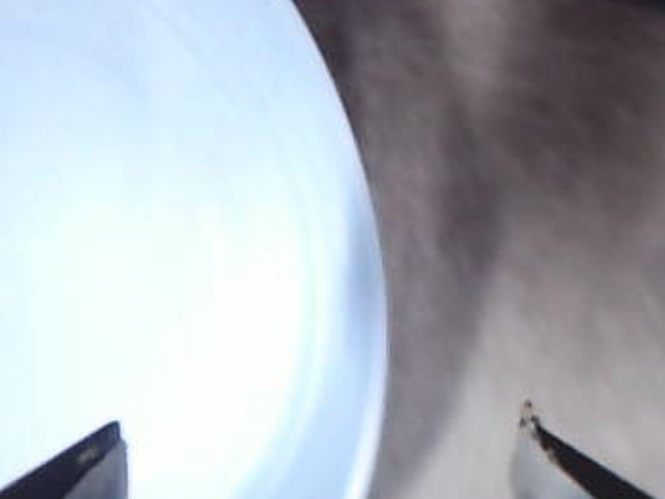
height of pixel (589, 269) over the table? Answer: 0.0 cm
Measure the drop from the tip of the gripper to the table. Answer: 5.4 cm
